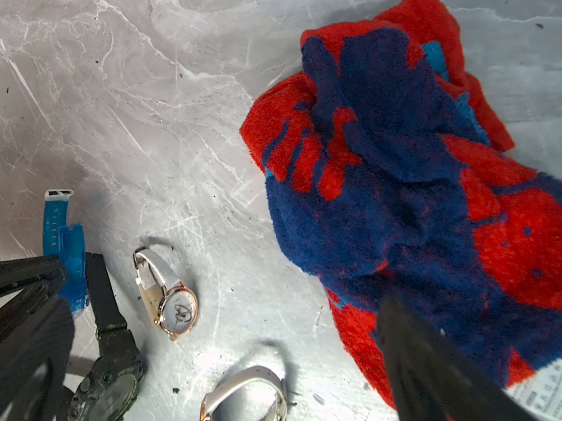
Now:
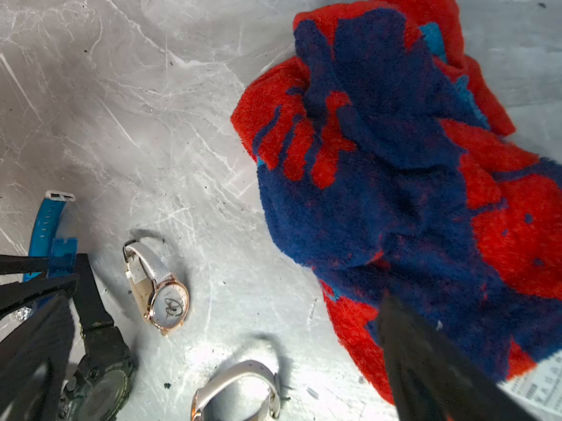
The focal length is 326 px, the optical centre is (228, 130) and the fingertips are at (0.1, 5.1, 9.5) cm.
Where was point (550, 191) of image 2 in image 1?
[547, 205]
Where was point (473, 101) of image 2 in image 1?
[473, 117]
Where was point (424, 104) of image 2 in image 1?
[427, 121]
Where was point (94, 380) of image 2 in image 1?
[107, 383]
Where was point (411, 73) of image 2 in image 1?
[414, 90]
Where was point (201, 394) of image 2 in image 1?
[210, 399]
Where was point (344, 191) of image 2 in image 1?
[350, 203]
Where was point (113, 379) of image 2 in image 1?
[124, 382]
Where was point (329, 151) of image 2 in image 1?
[336, 165]
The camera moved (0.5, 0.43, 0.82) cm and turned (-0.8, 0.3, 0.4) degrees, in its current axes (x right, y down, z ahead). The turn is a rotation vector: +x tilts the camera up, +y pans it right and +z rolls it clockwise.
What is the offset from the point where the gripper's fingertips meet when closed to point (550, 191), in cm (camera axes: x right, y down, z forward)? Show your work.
Same point in image 1: (547, 205)
Lens distortion: small
Corrected for the turn = (547, 205) rotated by (0.8, -0.3, -0.4) degrees = (543, 198)
Shift in x = 543 - 550 = -7 px, too small to triangulate
Depth by eye ≈ 15.3 cm
Right of the camera ≈ 15.2 cm
Down from the camera ≈ 2.7 cm
From the fingertips = (right, down, depth) - fingertips = (15.2, 2.7, 15.3) - (0.1, 5.1, 9.5) = (15.1, -2.4, 5.8) cm
If I closed now, would that point be between the fingertips? no
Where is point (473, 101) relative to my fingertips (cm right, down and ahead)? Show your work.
Same point in image 1: (473, 117)
Lens distortion: small, but non-square pixels can throw off triangulation
Depth by eye ≈ 17.7 cm
Right of the camera = (x - centre x) · depth / focal length = (473 - 228) · 17.7 / 326 = 13.3 cm
Down from the camera = (y - centre y) · depth / focal length = (101 - 130) · 17.7 / 326 = -1.6 cm
From the fingertips = (right, down, depth) - fingertips = (13.3, -1.6, 17.7) - (0.1, 5.1, 9.5) = (13.2, -6.7, 8.2) cm
If I closed now, would that point be between the fingertips? no
